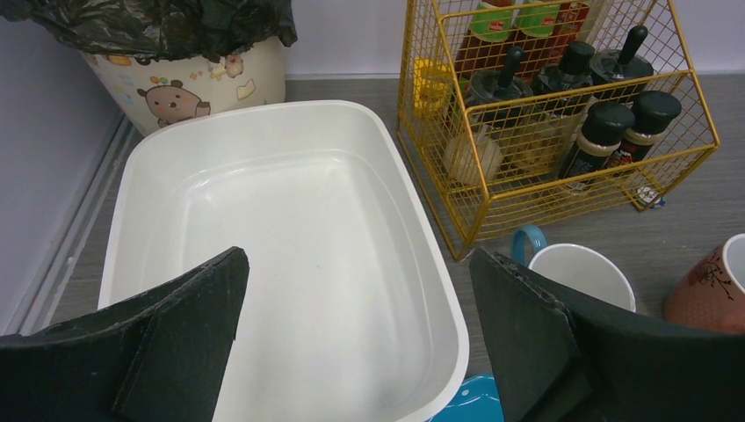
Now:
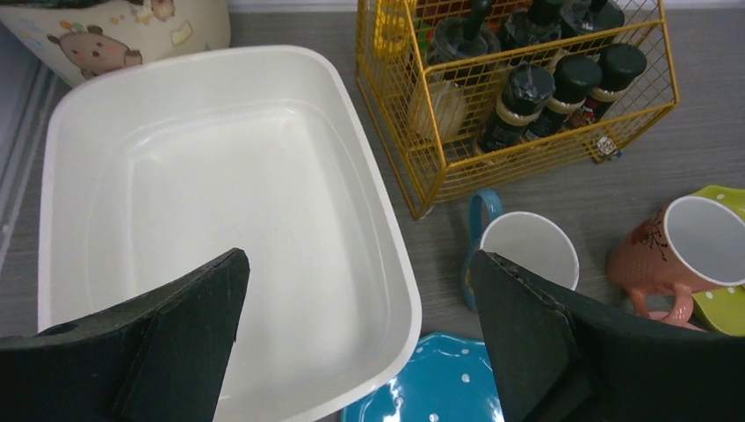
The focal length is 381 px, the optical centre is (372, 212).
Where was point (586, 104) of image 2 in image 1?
[623, 147]
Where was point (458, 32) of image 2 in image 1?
[493, 82]
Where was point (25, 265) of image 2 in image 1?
[84, 292]
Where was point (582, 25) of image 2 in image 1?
[613, 75]
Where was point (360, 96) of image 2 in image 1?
[400, 148]
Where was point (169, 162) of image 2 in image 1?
[223, 202]
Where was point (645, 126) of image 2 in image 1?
[687, 170]
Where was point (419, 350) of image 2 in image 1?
[464, 392]
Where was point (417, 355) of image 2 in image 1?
[462, 398]
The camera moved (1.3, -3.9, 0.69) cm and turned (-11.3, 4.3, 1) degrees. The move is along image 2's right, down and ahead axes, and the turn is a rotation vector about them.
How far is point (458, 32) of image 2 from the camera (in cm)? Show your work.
In image 1: (493, 82)
Lens distortion: small
Without the rotation = (493, 82) rotated by (11.3, -4.3, -1) degrees = (469, -7)
Shift in y = -7 - 32 = -39 px
Pixels from centre = -7 - 212 = -219 px
Depth = (focal length * move down - pixels from centre * move ahead) / shift = (381 * (-3.9) - (-219) * 0.69) / (-39) = (-1485.9 - (-151.11)) / (-39) = -1334.79 / (-39) = 34.2 cm
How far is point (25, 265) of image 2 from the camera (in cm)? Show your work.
In image 1: (84, 292)
Lens distortion: small
Without the rotation = (84, 292) rotated by (11.3, -4.3, -1) degrees = (45, 224)
Shift in y = 224 - 265 = -41 px
Pixels from centre = 224 - 212 = 12 px
Depth = (focal length * move down - pixels from centre * move ahead) / shift = (381 * (-3.9) - 12 * 0.69) / (-41) = (-1485.9 - 8.28) / (-41) = -1494.18 / (-41) = 36.4 cm
